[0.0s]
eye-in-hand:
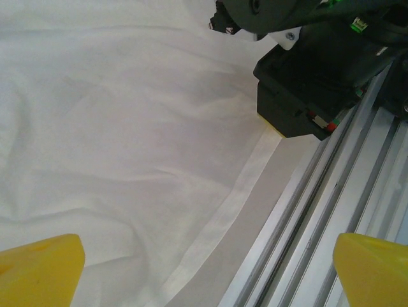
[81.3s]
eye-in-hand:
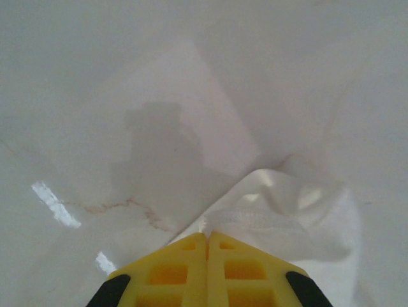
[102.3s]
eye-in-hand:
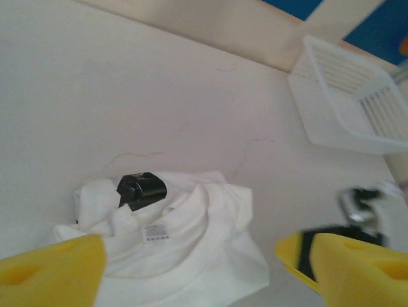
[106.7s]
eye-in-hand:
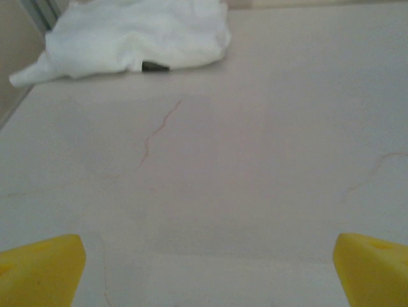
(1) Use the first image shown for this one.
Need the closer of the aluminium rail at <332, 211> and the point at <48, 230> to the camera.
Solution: the point at <48, 230>
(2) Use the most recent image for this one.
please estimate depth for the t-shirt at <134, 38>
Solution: about 297 mm
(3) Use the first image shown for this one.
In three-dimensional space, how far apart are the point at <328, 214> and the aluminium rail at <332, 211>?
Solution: about 5 mm
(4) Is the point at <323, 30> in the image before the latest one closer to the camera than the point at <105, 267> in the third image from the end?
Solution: no
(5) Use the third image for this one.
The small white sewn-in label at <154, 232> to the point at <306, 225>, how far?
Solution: about 291 mm
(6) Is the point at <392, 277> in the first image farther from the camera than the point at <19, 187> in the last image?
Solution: no
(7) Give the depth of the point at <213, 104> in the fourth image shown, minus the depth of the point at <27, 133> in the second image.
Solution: 150 mm
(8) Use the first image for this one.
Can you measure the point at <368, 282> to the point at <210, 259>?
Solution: about 169 mm
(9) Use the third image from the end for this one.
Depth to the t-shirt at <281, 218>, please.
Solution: about 148 mm
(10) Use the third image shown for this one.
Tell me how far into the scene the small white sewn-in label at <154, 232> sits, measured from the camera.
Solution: about 263 mm
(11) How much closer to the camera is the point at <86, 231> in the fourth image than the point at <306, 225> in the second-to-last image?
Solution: 232 mm
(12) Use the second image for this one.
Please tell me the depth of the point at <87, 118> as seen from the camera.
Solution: about 133 mm
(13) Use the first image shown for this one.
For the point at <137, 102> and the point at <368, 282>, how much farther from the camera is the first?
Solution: about 185 mm
